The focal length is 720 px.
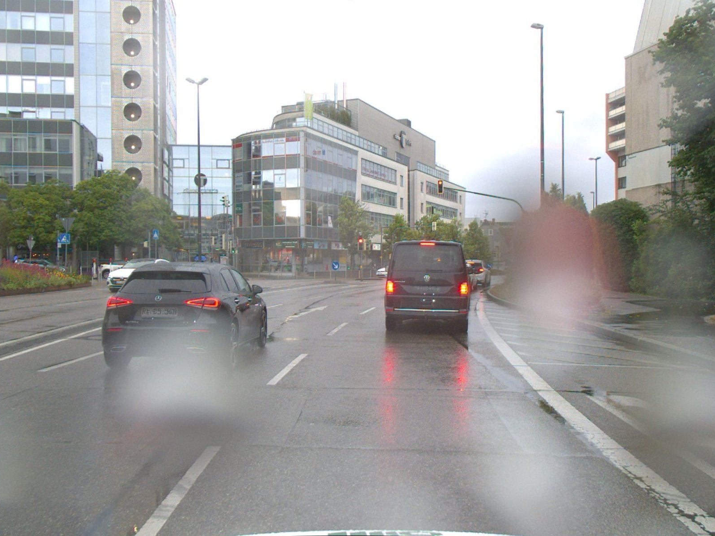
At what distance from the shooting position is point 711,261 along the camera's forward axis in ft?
82.2

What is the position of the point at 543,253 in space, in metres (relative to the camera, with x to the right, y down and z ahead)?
(5.89, -0.44, 22.97)

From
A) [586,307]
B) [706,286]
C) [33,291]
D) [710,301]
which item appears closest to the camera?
[586,307]

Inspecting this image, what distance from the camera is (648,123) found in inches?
1352

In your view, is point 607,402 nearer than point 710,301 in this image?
Yes

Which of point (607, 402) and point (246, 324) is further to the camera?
point (246, 324)

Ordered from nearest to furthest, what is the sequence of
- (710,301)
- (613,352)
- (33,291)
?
(613,352)
(710,301)
(33,291)

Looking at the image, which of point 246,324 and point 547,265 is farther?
point 547,265

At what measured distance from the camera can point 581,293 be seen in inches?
803

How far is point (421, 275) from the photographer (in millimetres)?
15469

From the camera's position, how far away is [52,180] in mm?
76811

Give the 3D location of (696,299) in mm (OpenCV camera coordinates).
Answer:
(11270, 988, 24154)

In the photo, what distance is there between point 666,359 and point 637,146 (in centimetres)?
2587

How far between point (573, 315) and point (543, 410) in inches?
480

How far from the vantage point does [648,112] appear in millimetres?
34327

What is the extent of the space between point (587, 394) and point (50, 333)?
34.7 ft

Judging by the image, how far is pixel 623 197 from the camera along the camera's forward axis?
33.6m

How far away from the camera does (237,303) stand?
9215mm

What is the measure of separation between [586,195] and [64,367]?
18.9m

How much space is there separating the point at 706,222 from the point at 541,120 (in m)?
12.3

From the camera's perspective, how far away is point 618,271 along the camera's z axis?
3284 cm

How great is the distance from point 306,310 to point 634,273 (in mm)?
16428

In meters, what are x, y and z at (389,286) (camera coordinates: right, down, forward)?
(0.70, 0.37, 15.64)
